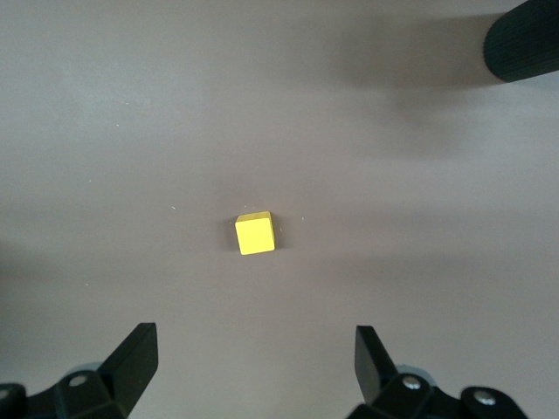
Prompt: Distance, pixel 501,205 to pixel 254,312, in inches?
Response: Straight-line distance, pixel 501,205 to pixel 254,312: 17.0 in.

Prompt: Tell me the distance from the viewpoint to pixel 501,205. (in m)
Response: In this image, the depth of pixel 501,205 is roughly 0.530 m.

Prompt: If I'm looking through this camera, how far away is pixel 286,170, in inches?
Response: The z-distance from the camera to pixel 286,170 is 20.2 in.

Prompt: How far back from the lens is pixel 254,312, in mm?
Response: In this image, the depth of pixel 254,312 is roughly 560 mm.

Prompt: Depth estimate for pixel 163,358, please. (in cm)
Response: Pixel 163,358 has a depth from the camera of 57.6 cm.

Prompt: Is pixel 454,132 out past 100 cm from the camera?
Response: no

